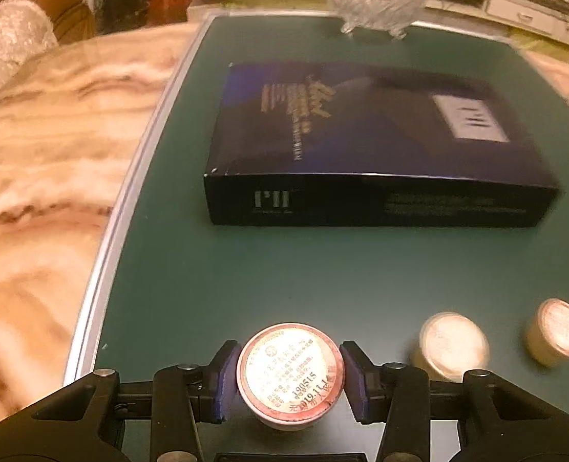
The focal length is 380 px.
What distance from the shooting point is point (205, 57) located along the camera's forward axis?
1.503 ft

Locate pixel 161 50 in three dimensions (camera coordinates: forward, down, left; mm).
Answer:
(514, -276, 185)

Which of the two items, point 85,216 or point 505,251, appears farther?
point 85,216

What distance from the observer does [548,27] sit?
149.3 centimetres

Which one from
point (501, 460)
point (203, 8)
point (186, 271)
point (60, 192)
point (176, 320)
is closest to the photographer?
point (501, 460)

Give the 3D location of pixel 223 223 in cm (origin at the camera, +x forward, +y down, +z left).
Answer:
(27.1, -0.6, 4.4)

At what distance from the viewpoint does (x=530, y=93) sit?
43.9 centimetres

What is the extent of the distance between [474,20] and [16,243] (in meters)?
2.096

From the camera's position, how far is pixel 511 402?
0.251 ft

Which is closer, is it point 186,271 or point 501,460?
point 501,460

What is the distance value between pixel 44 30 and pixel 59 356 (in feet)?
3.814

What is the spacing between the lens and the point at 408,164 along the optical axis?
248mm

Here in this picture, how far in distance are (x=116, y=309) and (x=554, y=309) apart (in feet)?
0.950

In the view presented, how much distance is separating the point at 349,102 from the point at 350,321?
0.570 ft

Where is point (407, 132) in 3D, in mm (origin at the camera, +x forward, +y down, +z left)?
(271, -75, -91)

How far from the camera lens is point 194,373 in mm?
102

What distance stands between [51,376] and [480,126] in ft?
1.235

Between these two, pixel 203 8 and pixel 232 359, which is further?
pixel 203 8

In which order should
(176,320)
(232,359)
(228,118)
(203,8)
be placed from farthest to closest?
(203,8), (228,118), (176,320), (232,359)

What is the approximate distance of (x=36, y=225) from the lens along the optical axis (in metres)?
0.293

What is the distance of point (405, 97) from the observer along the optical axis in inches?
11.96

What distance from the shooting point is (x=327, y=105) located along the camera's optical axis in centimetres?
29.0

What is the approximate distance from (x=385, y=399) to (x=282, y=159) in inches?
7.11
